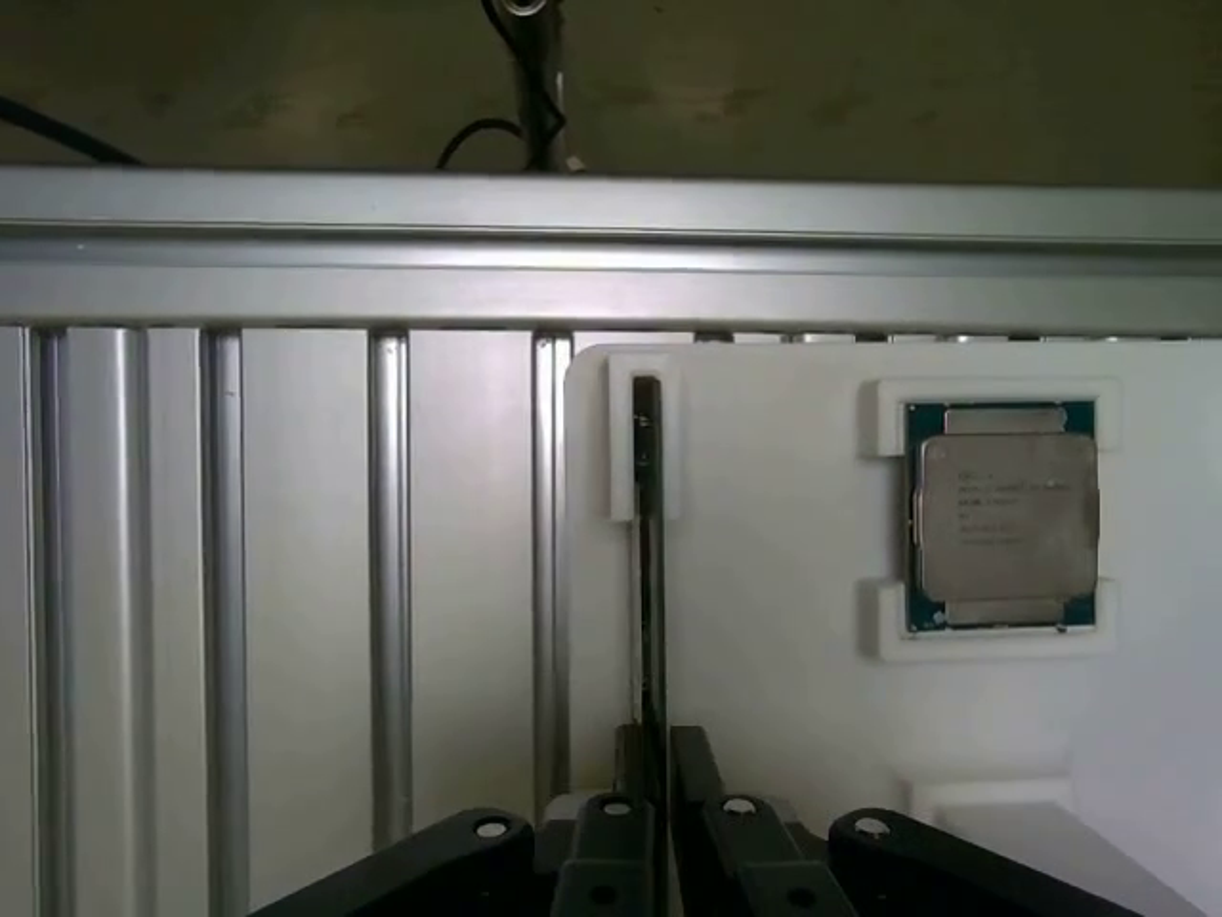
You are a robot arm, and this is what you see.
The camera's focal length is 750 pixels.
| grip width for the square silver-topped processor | 4 cm. |
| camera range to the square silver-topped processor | 16 cm. |
